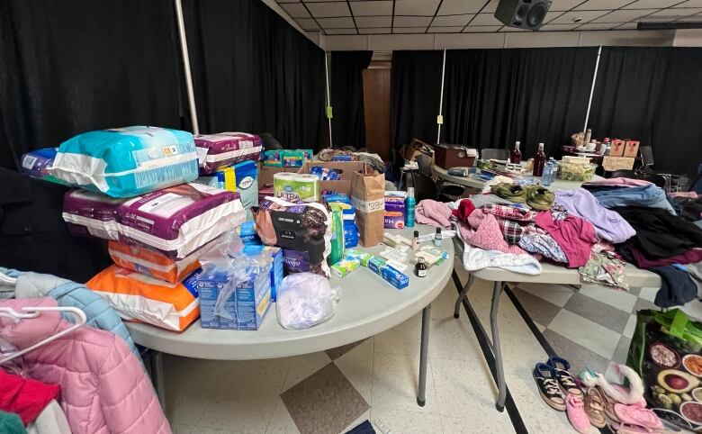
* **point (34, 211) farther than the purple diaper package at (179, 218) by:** 0.26 meters
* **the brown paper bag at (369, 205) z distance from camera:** 1.41 meters
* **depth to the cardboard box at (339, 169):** 1.82 meters
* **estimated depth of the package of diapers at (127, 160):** 1.01 meters
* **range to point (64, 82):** 1.44 meters
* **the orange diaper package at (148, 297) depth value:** 0.99 meters
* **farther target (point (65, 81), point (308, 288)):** Point (65, 81)
